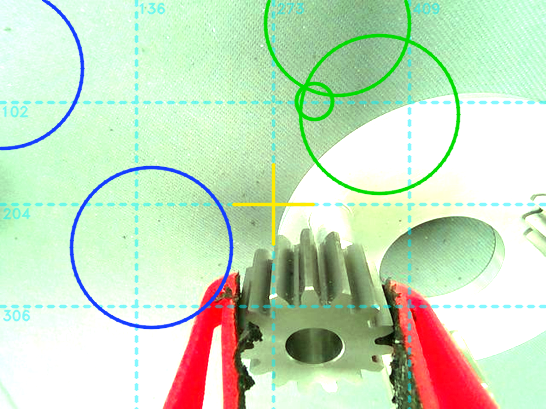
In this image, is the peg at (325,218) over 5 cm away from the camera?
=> yes
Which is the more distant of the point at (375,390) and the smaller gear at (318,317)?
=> Farther: the point at (375,390)
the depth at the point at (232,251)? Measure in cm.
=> The camera is 15.1 cm from the point at (232,251).
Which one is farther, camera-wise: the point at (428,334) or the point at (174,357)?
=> The point at (174,357) is the farther one.
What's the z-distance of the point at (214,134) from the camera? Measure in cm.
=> Maybe 12.3 cm.
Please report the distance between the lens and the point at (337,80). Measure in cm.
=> Its depth is about 11.3 cm.
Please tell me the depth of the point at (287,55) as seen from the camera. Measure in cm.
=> It's 10.9 cm away.
